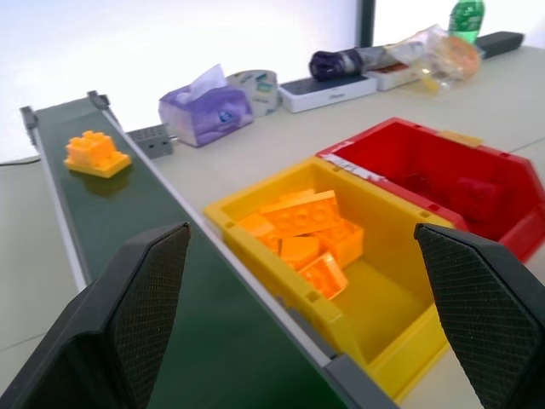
shallower of the surface at <471, 81> and the surface at <393, 296>: The surface at <393, 296>.
can see the block: YES.
depth reading for the surface at <336, 323>: 17 cm.
